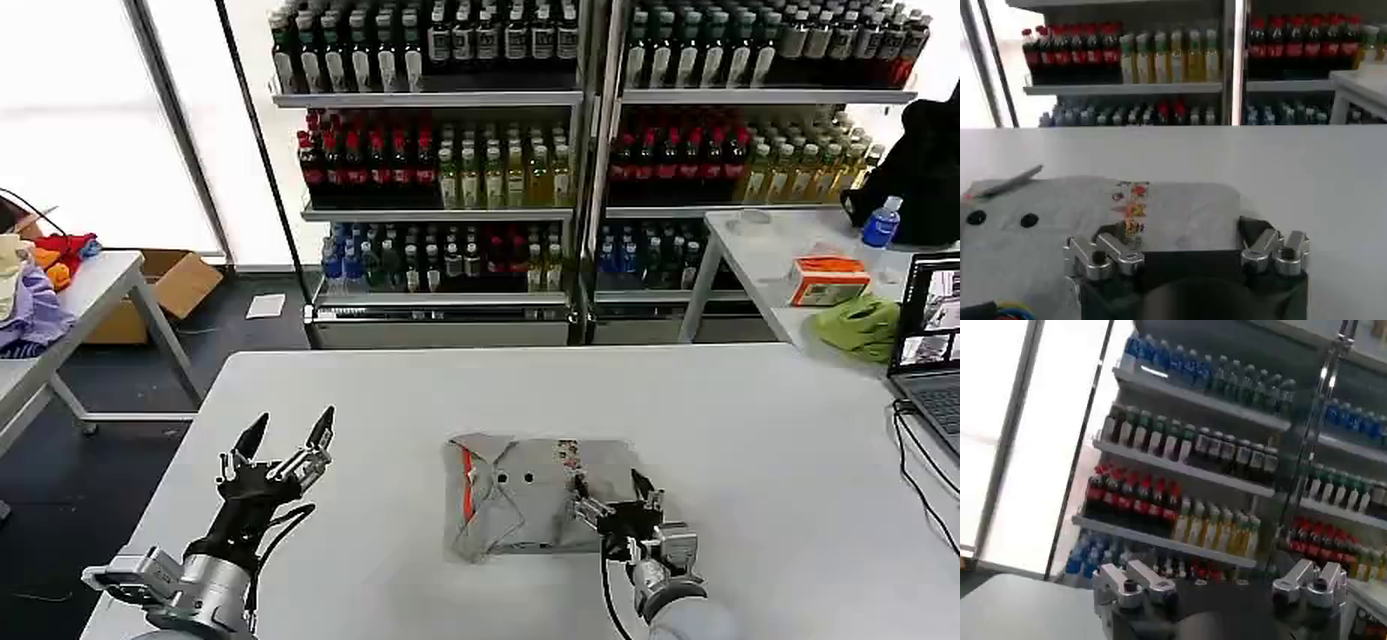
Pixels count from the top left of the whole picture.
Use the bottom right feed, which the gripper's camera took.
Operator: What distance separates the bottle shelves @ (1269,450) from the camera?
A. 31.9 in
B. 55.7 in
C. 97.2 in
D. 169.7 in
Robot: B
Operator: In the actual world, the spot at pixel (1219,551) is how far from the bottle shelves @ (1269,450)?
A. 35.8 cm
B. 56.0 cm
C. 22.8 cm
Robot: B
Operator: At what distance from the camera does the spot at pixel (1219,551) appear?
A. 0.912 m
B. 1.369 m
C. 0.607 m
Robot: B
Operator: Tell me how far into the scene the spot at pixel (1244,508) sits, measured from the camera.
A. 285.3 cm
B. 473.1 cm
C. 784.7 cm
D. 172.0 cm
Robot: D
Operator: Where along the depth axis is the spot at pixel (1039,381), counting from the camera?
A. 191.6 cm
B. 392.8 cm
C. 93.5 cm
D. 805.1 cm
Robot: A
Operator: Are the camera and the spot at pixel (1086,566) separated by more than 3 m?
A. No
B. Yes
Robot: A
